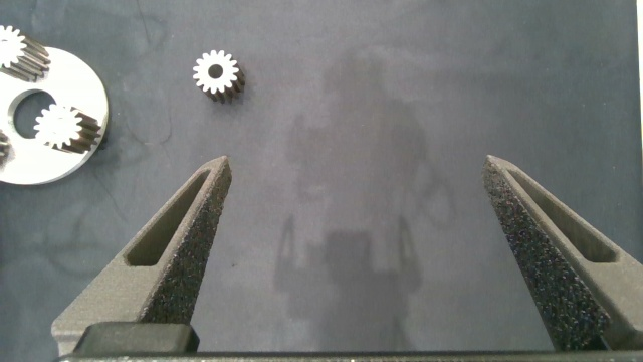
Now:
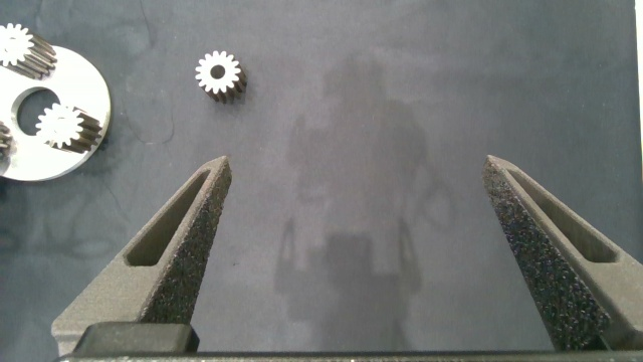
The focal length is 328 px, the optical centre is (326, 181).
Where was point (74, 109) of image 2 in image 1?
[72, 108]
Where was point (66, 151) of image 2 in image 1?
[66, 151]
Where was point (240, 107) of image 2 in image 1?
[238, 106]
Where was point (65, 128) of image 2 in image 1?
[64, 128]
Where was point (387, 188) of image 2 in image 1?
[386, 188]
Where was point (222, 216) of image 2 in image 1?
[221, 217]
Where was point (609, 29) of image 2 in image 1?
[610, 27]
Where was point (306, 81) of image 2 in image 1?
[305, 81]
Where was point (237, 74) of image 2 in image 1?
[235, 74]
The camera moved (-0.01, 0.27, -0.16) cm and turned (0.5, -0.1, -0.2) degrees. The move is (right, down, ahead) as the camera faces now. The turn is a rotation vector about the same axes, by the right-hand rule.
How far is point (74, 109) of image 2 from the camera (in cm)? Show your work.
Match in image 1: (72, 108)
Lens distortion: small
Corrected for the turn = (72, 108) rotated by (-0.5, 0.1, 0.2) degrees = (74, 110)
Parallax in y = 110 - 109 = 1 px, too small to triangulate
Depth by eye: about 29.6 cm
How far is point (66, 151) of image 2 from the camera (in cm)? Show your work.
Match in image 1: (66, 151)
Lens distortion: small
Corrected for the turn = (66, 151) rotated by (-0.5, 0.1, 0.2) degrees = (67, 153)
Parallax in y = 153 - 151 = 2 px, too small to triangulate
Depth by eye: about 30.7 cm
